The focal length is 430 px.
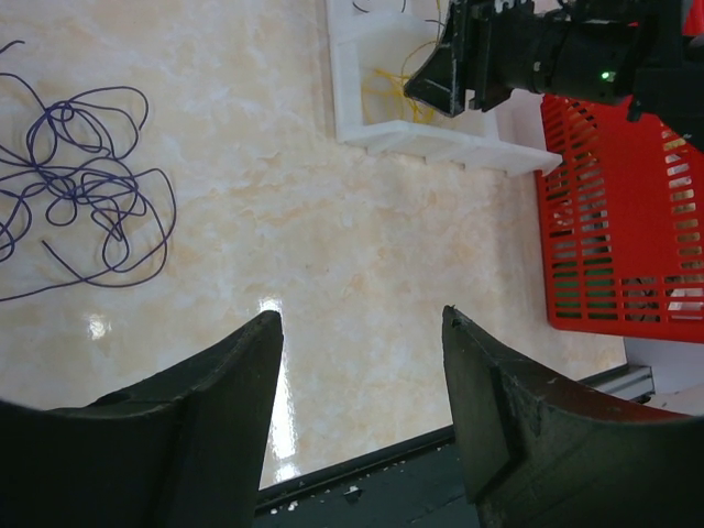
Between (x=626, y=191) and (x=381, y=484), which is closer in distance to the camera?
(x=381, y=484)

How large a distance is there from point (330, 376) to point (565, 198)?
435mm

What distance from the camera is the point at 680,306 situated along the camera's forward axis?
481 millimetres

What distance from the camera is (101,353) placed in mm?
326

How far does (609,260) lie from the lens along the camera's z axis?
557 mm

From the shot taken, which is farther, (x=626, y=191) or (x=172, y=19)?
(x=626, y=191)

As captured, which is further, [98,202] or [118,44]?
[118,44]

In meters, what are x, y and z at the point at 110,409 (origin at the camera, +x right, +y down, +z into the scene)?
(-0.037, 0.022, 0.064)

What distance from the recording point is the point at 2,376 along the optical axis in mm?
292

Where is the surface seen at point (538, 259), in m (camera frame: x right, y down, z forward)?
(0.275, -0.009, 0.651)

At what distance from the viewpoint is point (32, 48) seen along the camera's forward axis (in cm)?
32.8

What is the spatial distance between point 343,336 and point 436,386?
0.14 metres

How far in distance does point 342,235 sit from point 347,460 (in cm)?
22.9

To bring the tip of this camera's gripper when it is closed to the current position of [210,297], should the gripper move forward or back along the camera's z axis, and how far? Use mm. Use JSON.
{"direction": "forward", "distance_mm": 227}

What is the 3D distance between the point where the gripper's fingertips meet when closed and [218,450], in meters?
0.07

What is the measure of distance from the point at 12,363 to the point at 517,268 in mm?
576

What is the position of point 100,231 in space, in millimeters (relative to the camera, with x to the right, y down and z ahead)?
(-203, -26, 337)

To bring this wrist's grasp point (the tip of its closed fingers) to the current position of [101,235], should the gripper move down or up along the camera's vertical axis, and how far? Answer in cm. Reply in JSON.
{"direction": "up", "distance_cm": 4.2}

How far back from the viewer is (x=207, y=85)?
1.314 feet

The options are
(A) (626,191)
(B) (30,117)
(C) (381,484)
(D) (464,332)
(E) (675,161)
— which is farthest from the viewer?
(A) (626,191)

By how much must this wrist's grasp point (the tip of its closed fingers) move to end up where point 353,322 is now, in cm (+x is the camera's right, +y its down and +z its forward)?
(-0.5, 4.2, 30.5)

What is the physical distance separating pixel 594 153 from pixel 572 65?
30.0 centimetres

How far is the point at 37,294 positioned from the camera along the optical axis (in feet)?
1.01

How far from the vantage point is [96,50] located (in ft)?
1.16

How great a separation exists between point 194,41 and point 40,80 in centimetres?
13.5

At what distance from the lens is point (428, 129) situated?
0.44m

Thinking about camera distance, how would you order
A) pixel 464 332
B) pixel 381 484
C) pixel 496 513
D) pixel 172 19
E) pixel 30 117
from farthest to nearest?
pixel 381 484 → pixel 172 19 → pixel 30 117 → pixel 464 332 → pixel 496 513
